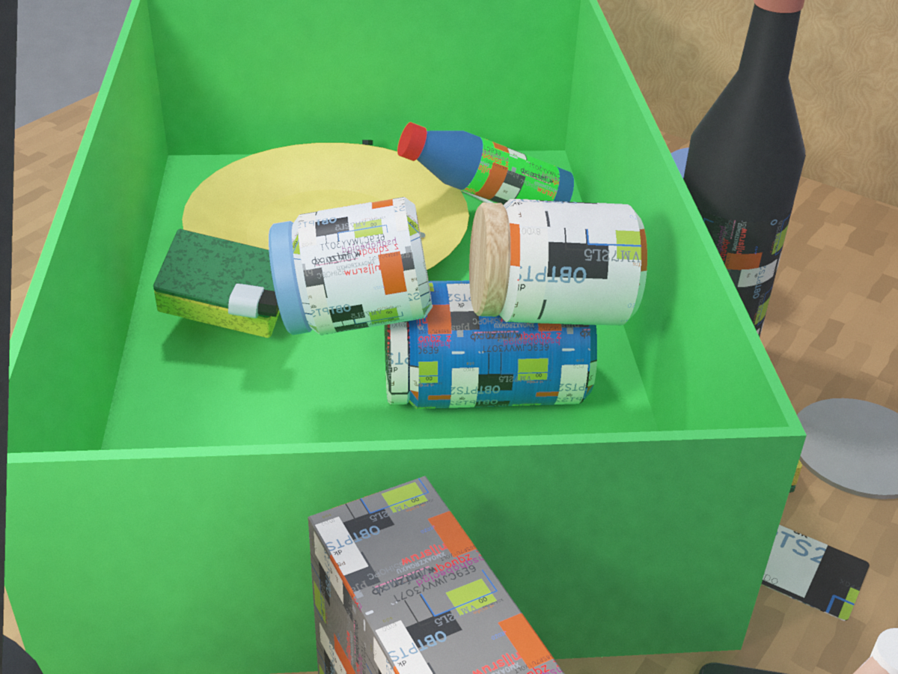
> Between pixel 682,481 and the card at 814,573, how much farther out is the latter, in m? Reply in plain English.
Approximately 0.138 metres.
> What's the depth of the jar at 485,357 in this frame, in m? Reply in plain English.
Depth: 0.760 metres.
> The card at 814,573 from the jar at 485,357, distance, in m? Reply in plain English.
Close to 0.249 metres.
> Could you check which is nearer to the camera, pixel 179,63 or pixel 201,333? Reply in plain English.
The closer one is pixel 201,333.
> Does the camera see pixel 459,609 from a shorter distance than pixel 828,597? Write 1 for yes and 0 for no.
1
